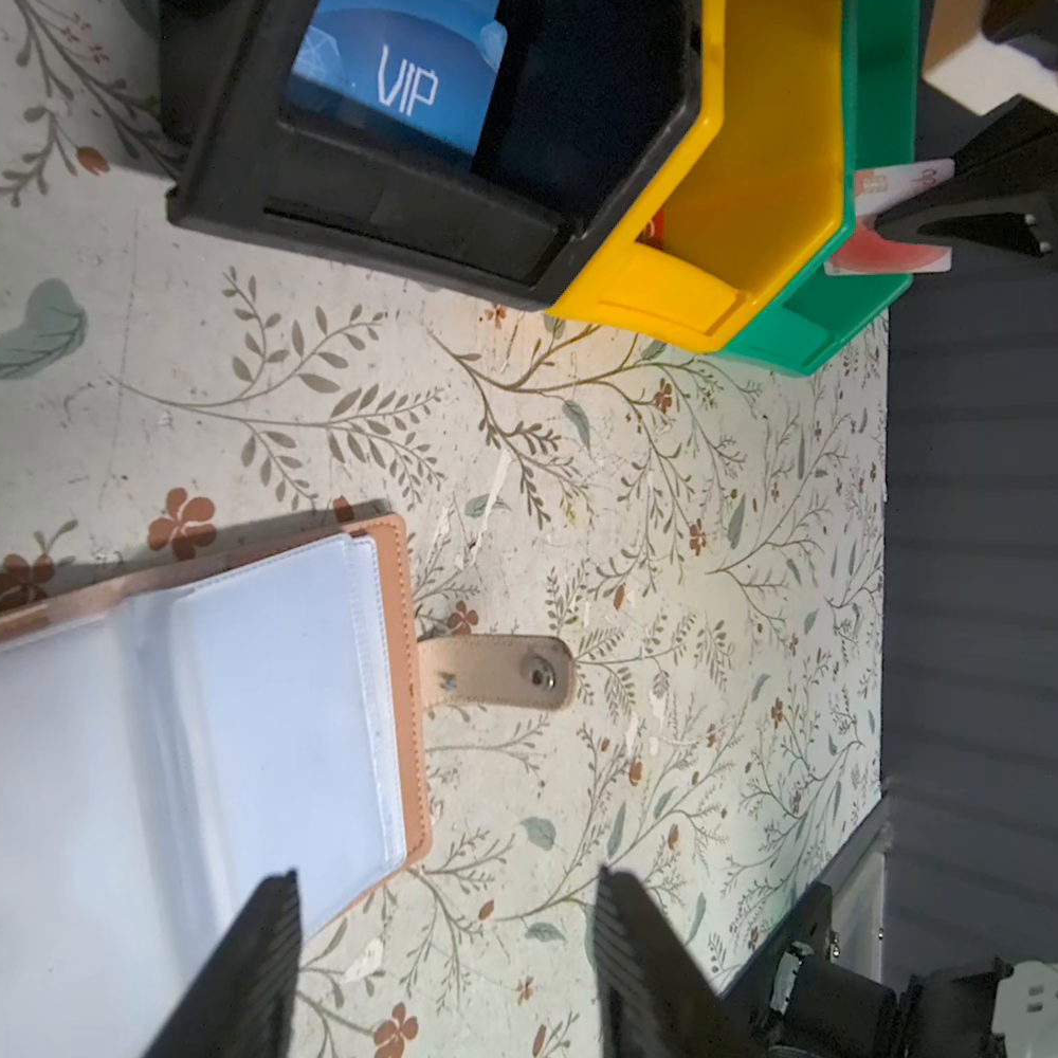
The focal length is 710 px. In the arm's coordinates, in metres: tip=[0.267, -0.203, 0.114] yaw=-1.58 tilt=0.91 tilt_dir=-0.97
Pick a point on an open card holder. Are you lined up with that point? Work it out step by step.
Open card holder: at (43, 809)
Going straight down, the gripper lands at: (141, 751)
Offset right in the picture ≈ -0.019 m
Offset up in the picture ≈ -0.007 m
Picture right, in the arm's axes = (cos(yaw), sin(yaw)) = (cos(-1.58), sin(-1.58)) = (-0.009, -1.000)
Picture up, in the arm's axes = (-sin(yaw), cos(yaw)) = (1.000, -0.009)
Move = offset right × picture right + offset up × picture up = -0.019 × (-0.009, -1.000) + (-0.007) × (1.000, -0.009) = (-0.007, 0.019) m
Goal = tip + move = (0.267, -0.203) + (-0.007, 0.019) = (0.260, -0.184) m
Length of the move = √((-0.007)² + 0.019²) = 0.02025 m
Lined up (within 0.02 m)? 0.02025 ≥ 0.02, so no
